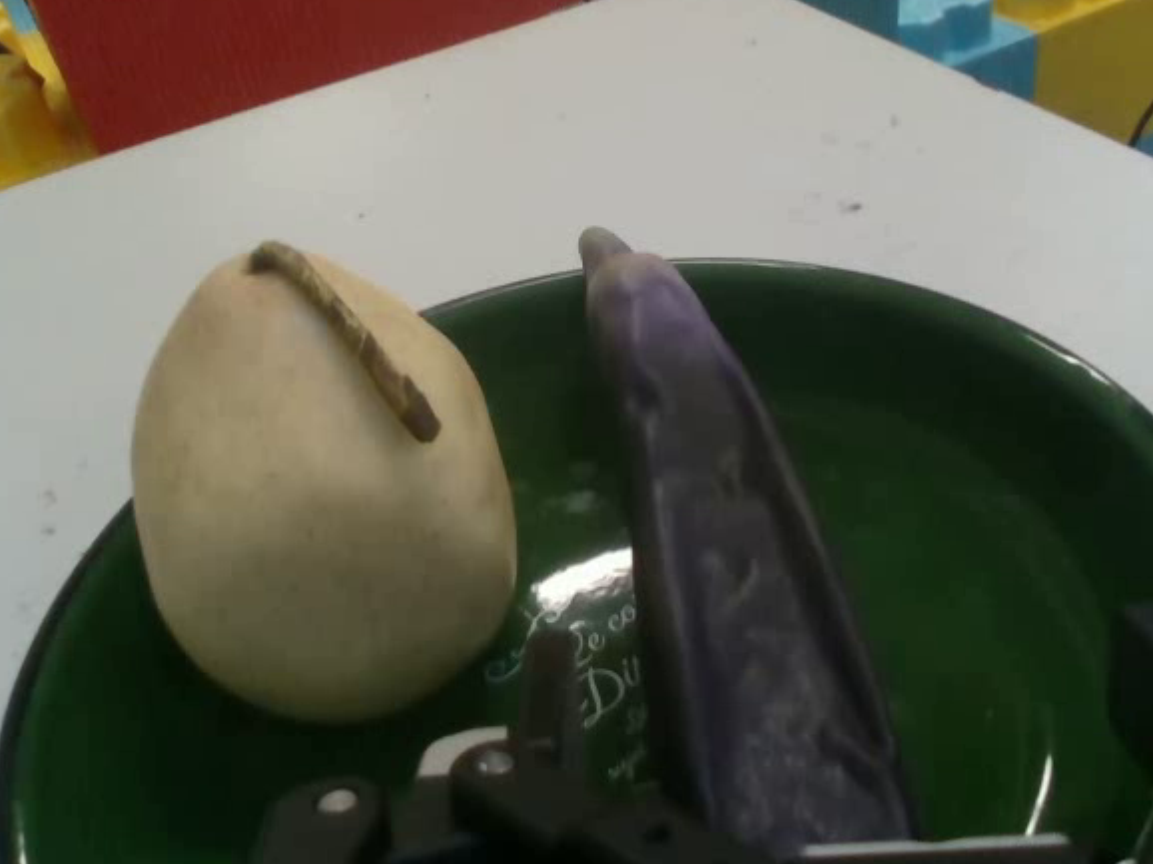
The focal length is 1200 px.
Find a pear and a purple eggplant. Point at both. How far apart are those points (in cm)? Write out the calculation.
Pear: pixel (328, 529), depth ≈ 19.8 cm
Purple eggplant: pixel (770, 737), depth ≈ 18.3 cm
Offset in the image plane ≈ 7.7 cm
Depth offset = 19.8 - 18.3 = 1.5 cm
Distance = √(offset in the image plane² + depth offset²) = √(7.7² + 1.5²) = 7.8 cm
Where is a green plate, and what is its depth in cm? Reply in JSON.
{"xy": [1002, 499], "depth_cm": 25.5}
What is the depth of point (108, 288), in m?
0.398
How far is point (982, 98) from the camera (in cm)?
42.2
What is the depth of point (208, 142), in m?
0.478
